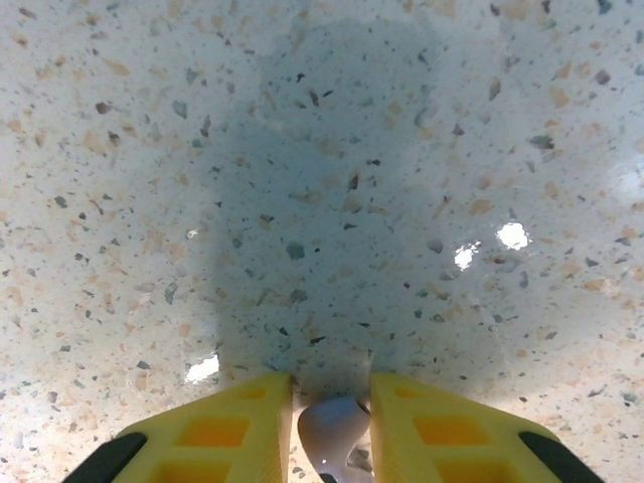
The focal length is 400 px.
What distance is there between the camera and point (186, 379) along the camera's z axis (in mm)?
92

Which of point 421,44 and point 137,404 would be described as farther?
point 137,404

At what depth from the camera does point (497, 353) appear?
87 millimetres

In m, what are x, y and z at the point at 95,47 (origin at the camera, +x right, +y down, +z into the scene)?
(-0.039, -0.034, 0.067)

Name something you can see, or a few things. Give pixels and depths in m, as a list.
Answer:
- pale earbud (332, 431): 0.088 m

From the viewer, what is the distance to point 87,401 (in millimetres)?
95

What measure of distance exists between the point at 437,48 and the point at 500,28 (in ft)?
0.04

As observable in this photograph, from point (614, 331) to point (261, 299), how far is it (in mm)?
76

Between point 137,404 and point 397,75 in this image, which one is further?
point 137,404

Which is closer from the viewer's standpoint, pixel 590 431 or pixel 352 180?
pixel 352 180

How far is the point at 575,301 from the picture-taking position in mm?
82

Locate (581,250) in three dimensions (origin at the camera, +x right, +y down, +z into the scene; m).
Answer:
(0.051, 0.001, 0.077)

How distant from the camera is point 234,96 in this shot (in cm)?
6.9

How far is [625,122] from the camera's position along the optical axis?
0.07 metres

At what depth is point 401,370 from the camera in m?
0.09

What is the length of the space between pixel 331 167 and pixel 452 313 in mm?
40

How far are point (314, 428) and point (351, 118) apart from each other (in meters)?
0.07

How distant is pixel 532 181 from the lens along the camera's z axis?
0.07 metres
